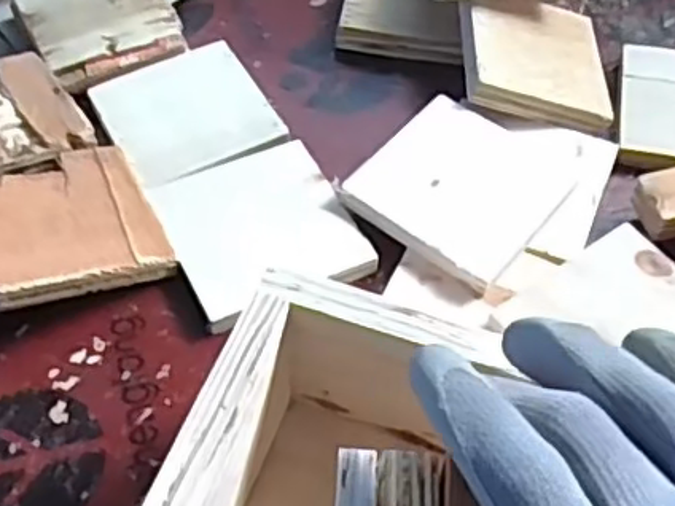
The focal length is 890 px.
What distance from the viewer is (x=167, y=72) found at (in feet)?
1.707

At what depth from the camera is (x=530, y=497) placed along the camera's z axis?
0.736ft

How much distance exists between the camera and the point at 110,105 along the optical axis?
50.7cm

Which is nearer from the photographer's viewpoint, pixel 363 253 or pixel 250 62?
pixel 363 253

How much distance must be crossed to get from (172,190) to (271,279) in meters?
0.147

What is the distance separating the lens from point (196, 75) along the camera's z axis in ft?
1.696

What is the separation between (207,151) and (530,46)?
195mm

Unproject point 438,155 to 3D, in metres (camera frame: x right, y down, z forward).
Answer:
(0.053, -0.051, 0.470)

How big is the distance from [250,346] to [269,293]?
0.076ft

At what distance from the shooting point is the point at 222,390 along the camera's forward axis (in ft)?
1.005

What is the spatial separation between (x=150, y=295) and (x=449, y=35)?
0.245 meters

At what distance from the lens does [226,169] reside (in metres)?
0.474

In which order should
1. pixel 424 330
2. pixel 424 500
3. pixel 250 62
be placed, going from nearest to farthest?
pixel 424 500
pixel 424 330
pixel 250 62

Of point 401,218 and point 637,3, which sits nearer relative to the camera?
point 401,218

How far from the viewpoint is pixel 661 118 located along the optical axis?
1.665ft

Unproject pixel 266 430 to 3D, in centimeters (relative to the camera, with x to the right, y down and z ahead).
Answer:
(-3.0, 7.6, 38.1)

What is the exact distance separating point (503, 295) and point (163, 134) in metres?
0.205

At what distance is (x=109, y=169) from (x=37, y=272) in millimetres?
82

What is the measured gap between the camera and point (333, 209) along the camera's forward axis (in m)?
0.458

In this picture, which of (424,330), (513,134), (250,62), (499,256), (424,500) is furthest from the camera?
(250,62)

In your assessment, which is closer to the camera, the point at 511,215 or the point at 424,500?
the point at 424,500

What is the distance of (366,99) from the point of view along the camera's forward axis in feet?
1.730

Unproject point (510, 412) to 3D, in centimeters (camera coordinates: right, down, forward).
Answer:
(4.6, 4.3, 24.3)
